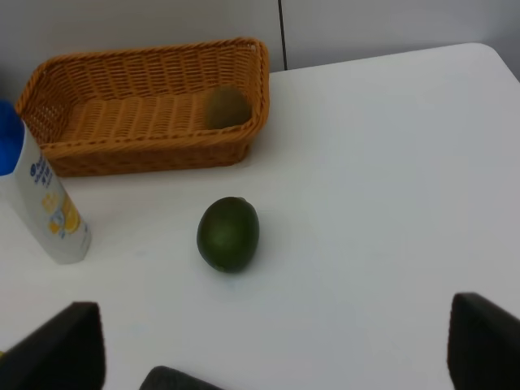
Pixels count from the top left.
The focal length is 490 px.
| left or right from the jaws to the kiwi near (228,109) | Left. |
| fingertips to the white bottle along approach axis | 11 in. |
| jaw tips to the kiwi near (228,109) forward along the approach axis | 17 in. |
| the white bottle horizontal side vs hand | Left. |
